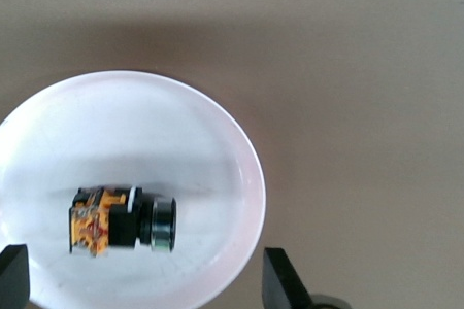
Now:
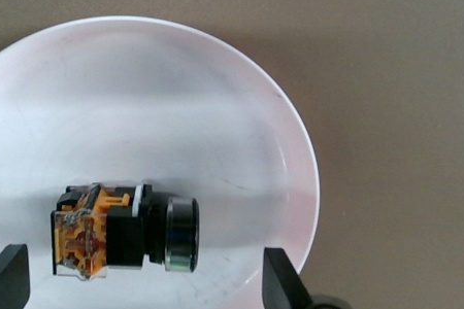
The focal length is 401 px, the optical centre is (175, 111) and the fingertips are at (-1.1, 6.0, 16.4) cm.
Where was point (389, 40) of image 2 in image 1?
[321, 82]
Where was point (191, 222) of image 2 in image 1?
[170, 216]
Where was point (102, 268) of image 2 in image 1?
[105, 249]
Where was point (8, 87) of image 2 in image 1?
[36, 117]
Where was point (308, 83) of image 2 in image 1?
[260, 114]
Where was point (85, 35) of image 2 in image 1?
[94, 80]
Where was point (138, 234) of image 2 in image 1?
[131, 224]
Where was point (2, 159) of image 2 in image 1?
[31, 167]
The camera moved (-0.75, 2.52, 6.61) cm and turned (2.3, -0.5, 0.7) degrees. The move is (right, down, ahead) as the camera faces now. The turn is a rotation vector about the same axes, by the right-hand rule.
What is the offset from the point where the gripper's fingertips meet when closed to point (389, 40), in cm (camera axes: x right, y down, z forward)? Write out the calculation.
Same point in image 1: (321, 82)
Lens distortion: small
Without the rotation = (321, 82) rotated by (-2.3, 0.5, -0.7) degrees = (324, 96)
Shift in x = 324 - 389 = -65 px
Pixels from centre = 324 - 175 = 149 px
Depth = (focal length × move right - pixels from centre × move ahead) / shift = (401 × (-0.75) - 149 × 6.61) / (-65) = (-300.75 - 984.89) / (-65) = -1285.64 / (-65) = 19.8 cm
Right of the camera ≈ 10.7 cm
Down from the camera ≈ -3.6 cm
Offset = (right, down, depth) - fingertips = (10.7, -3.6, 19.8) - (-1.1, 6.0, 16.4) = (11.8, -9.6, 3.4) cm
Would closing now pinch that exact spot? no
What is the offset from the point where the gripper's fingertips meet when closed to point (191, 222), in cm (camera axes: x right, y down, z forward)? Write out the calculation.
Same point in image 1: (170, 216)
Lens distortion: small
Without the rotation = (170, 216) rotated by (-2.3, 0.5, -0.7) degrees = (175, 233)
Shift in x = 175 - 191 = -16 px
Pixels from centre = 175 - 175 = 0 px
Depth = (focal length × move right - pixels from centre × move ahead) / shift = (401 × (-0.75) - 0 × 6.61) / (-16) = (-300.75 - 0) / (-16) = -300.75 / (-16) = 18.8 cm
Right of the camera = (x - centre x) × depth / focal length = (191 - 175) × 18.8 / 401 = 0.8 cm
Down from the camera = (y - centre y) × depth / focal length = (222 - 111) × 18.8 / 401 = 5.2 cm
Offset = (right, down, depth) - fingertips = (0.8, 5.2, 18.8) - (-1.1, 6.0, 16.4) = (1.9, -0.8, 2.4) cm
Would closing now pinch that exact spot? no
